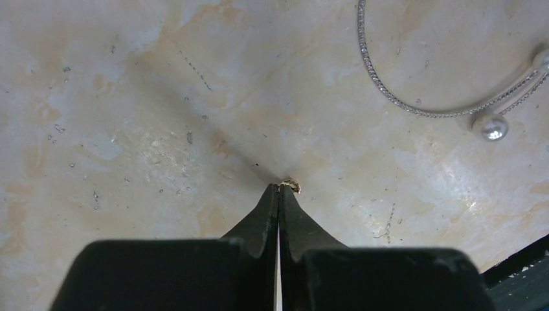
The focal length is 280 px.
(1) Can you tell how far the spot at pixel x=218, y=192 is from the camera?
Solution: 0.153 m
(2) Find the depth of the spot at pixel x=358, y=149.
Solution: 0.152 m
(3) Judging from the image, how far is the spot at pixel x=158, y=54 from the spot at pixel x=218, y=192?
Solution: 0.074 m
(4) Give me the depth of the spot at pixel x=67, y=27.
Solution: 0.112 m
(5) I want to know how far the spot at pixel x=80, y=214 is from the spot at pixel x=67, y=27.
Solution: 0.094 m
